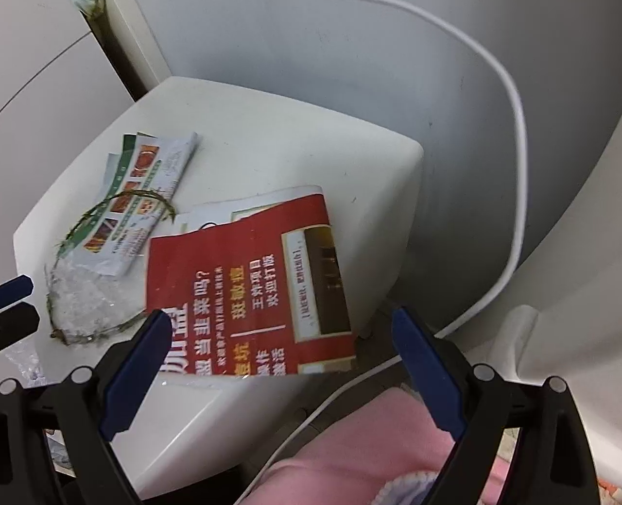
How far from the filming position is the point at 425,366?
87 millimetres

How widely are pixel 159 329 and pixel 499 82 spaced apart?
24.5 cm

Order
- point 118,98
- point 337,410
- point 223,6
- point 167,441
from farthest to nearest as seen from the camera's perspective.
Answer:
1. point 337,410
2. point 118,98
3. point 223,6
4. point 167,441

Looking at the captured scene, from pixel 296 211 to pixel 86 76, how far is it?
0.471m

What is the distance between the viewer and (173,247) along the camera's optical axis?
0.612ft

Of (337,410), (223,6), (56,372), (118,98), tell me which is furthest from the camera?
(337,410)

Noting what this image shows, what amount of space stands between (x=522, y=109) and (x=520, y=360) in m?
0.168

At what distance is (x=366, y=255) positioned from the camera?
0.661ft

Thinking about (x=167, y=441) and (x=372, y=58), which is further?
(x=372, y=58)

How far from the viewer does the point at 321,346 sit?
0.141 m

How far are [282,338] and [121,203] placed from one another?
7.80 inches

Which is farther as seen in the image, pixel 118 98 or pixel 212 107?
pixel 118 98

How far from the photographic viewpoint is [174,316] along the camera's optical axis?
16.5 cm

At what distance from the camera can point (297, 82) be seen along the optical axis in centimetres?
28.7

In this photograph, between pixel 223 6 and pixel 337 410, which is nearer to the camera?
pixel 223 6

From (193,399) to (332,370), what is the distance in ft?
0.266

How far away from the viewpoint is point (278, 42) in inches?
9.73

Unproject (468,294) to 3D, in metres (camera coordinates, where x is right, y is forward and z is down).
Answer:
(0.233, 0.393, 0.064)

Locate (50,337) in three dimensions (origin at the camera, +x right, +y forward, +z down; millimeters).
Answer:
(-218, 174, 79)

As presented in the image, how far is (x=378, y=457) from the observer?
0.464 ft

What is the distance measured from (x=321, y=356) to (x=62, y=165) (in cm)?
53.4

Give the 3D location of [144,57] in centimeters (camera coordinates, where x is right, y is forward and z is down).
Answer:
(-27.2, 35.8, -32.5)

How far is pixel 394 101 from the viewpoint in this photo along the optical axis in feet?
0.770
